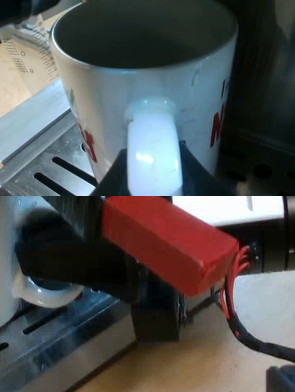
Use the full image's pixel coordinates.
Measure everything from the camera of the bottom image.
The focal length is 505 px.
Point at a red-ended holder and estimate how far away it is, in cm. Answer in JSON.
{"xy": [152, 231], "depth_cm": 16.9}
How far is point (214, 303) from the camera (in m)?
0.43
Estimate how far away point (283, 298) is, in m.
0.44
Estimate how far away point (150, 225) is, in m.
0.17
